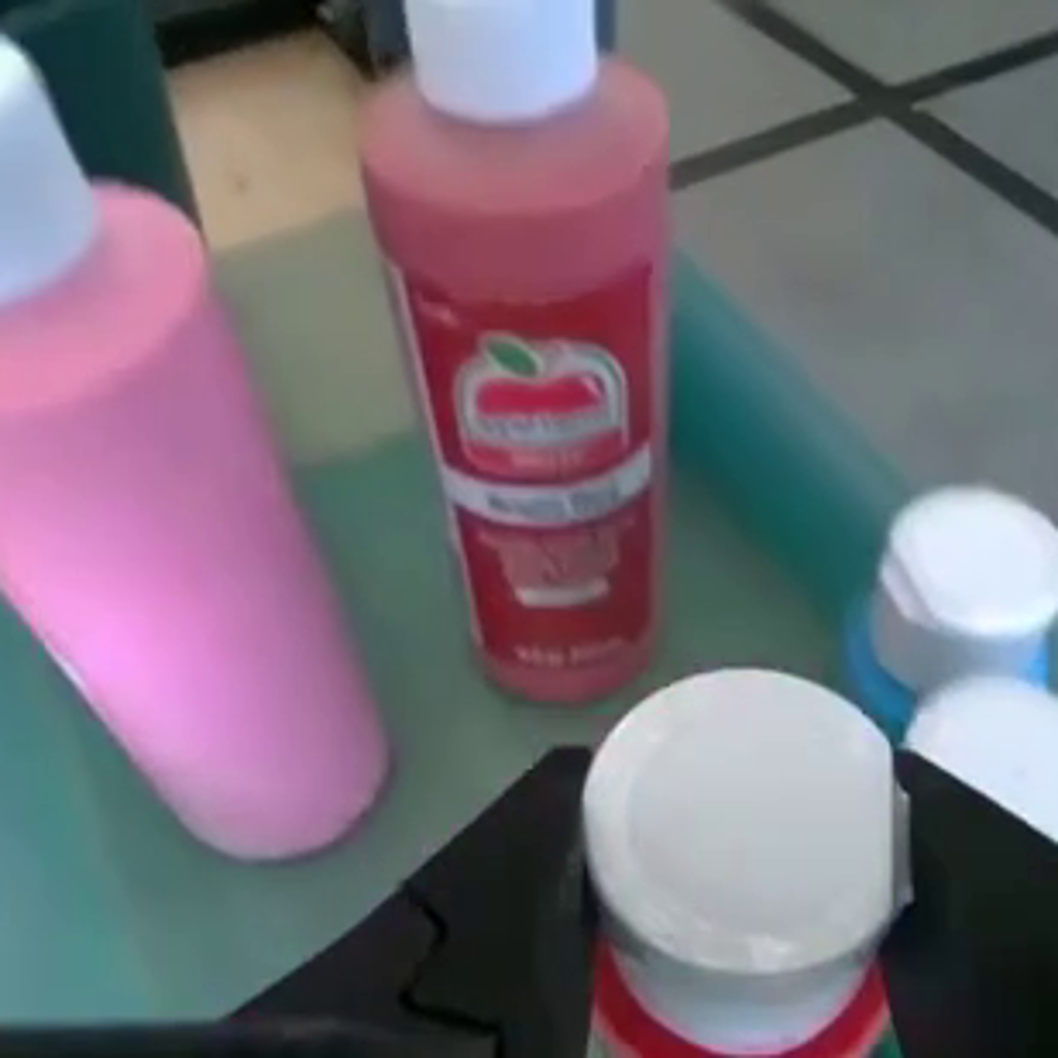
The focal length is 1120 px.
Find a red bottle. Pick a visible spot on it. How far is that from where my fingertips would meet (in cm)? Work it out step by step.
Where the fingertips would meet: at (746, 801), depth ≈ 10.9 cm
Red bottle: at (516, 135), depth ≈ 16.1 cm
Forward = object depth - fingertip depth = 16.1 - 10.9 = 5.2 cm
Right of the fingertips ≈ -2.8 cm
Down from the fingertips ≈ -8.7 cm
Straight-line distance = √(forward² + right² + down²) = √(5.2² + (-2.8)² + (-8.7)²) = 10.5 cm
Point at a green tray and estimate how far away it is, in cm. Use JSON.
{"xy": [111, 925], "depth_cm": 23.6}
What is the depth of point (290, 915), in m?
0.24
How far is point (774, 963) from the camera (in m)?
0.08
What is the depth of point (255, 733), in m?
0.20
